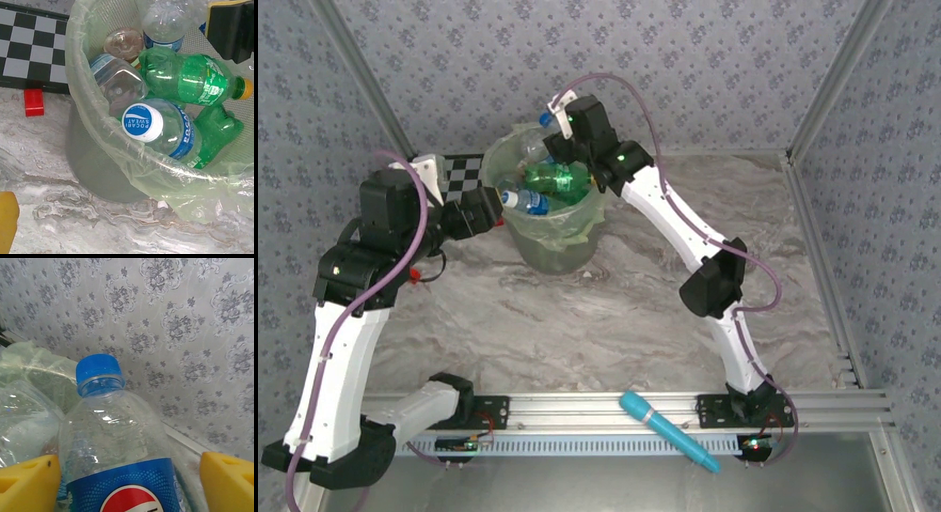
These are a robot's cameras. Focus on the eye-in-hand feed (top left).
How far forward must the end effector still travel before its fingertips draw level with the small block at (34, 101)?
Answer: Approximately 36.8 centimeters
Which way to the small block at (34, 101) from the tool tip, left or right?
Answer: Left
